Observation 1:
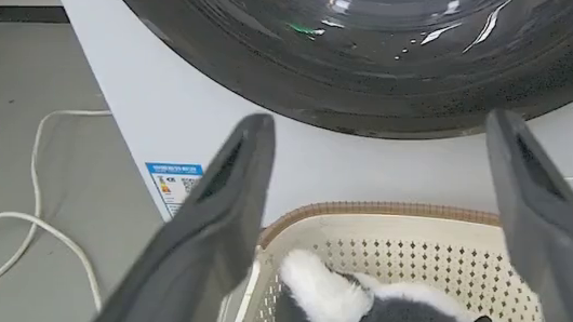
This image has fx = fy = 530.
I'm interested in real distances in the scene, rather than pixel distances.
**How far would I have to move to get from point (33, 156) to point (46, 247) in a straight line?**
About 21.5 centimetres

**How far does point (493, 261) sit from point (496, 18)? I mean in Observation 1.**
About 25.2 centimetres

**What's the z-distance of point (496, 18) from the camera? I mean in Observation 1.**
About 38.5 centimetres

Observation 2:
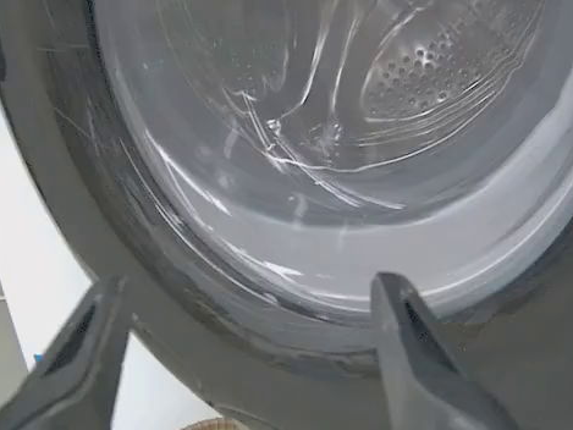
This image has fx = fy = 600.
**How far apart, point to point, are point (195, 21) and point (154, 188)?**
About 12.6 centimetres

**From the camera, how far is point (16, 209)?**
About 50.0 centimetres

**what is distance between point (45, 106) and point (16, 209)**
About 12.9 centimetres

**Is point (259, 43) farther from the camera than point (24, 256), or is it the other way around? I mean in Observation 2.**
Point (24, 256)

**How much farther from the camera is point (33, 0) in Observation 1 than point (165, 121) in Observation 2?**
79.4 centimetres

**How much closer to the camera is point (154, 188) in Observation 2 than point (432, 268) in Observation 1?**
9.4 centimetres

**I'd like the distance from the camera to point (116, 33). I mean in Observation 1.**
About 52.1 centimetres

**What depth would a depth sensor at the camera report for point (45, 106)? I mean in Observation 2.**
About 41.3 centimetres

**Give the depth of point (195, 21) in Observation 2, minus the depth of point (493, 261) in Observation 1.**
-7.7 centimetres

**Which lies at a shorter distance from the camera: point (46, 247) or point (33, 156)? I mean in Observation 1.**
Point (46, 247)

